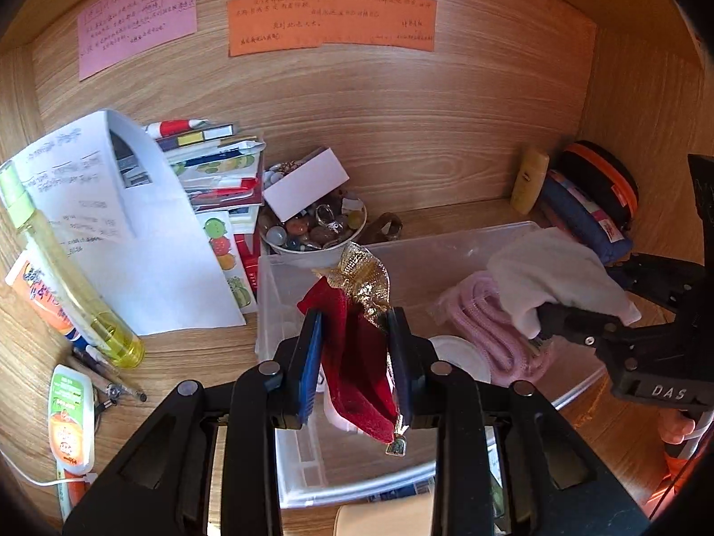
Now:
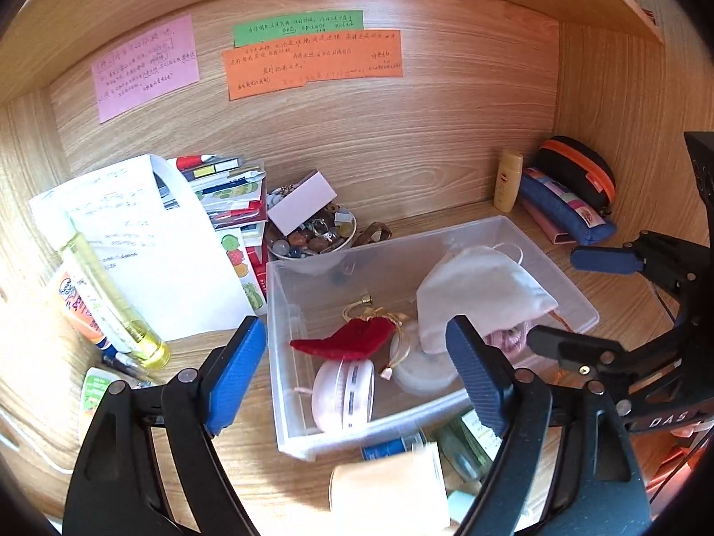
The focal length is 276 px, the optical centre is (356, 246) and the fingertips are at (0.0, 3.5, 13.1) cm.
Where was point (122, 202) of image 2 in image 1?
[76, 176]
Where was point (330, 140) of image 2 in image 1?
[343, 113]
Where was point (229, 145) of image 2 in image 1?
[225, 109]
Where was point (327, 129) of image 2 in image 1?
[341, 101]
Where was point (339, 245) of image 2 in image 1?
[346, 238]
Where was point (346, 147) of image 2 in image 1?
[360, 123]
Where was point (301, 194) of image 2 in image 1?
[305, 174]
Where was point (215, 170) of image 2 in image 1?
[204, 137]
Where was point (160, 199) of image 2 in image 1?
[121, 172]
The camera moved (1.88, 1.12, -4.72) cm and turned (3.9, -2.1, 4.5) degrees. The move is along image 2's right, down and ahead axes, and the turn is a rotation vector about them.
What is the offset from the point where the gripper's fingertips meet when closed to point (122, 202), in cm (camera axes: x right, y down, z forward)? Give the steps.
Match in image 1: (76, 176)
Lens distortion: too large to triangulate
Depth ≈ 13.2 cm
Right of the camera ≈ -15.6 cm
Down from the camera ≈ -2.9 cm
Offset = (right, down, depth) - fingertips = (-15.6, -2.9, 13.2) - (0.0, 3.5, 13.1) = (-15.6, -6.4, 0.1) cm
Between the fingers? no
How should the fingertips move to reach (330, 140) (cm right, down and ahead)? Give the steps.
Match in image 1: (343, 113)
Lens distortion: small
Without the rotation = (343, 113) rotated by (-3.9, 2.1, -4.5) degrees = (344, 137)
Disparity in x = 344 - 330 = 14 px
Pixels from centre = 344 - 356 = -12 px
Depth = (focal length × move right - pixels from centre × move ahead) / disparity = (276 × 1.88 - (-12) × (-4.72)) / 14 = (518.88 - 56.64) / 14 = 462.24 / 14 = 33.0 cm
Right of the camera ≈ -3.4 cm
Down from the camera ≈ -13.5 cm
Offset = (right, down, depth) - fingertips = (-3.4, -13.5, 33.0) - (0.0, 3.5, 13.1) = (-3.4, -17.0, 19.9) cm
Between the fingers? no
